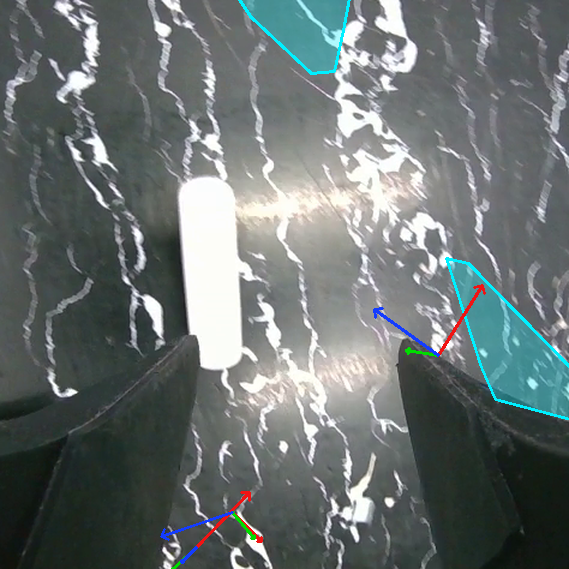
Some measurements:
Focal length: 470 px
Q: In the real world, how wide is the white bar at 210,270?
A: 0.030 m.
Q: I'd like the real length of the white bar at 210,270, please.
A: 0.106 m.
